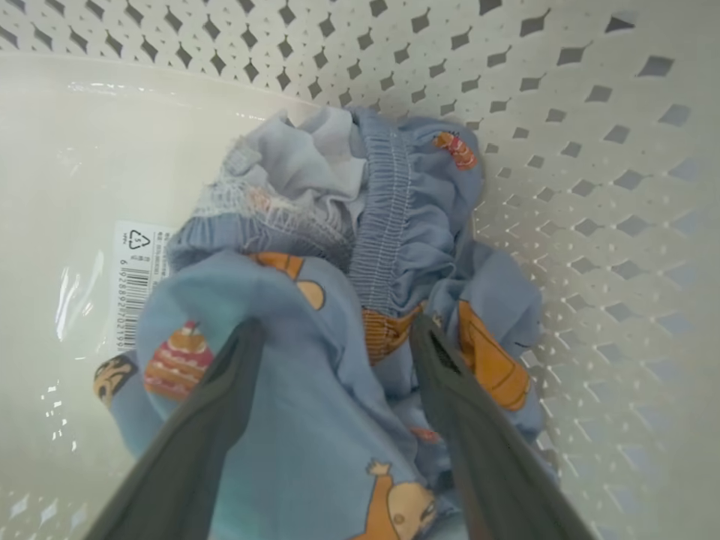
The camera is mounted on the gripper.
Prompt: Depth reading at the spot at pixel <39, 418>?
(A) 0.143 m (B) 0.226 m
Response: (A)

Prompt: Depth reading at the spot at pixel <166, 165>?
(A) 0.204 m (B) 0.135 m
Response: (B)

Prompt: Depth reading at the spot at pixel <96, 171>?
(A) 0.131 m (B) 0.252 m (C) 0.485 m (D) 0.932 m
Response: (A)

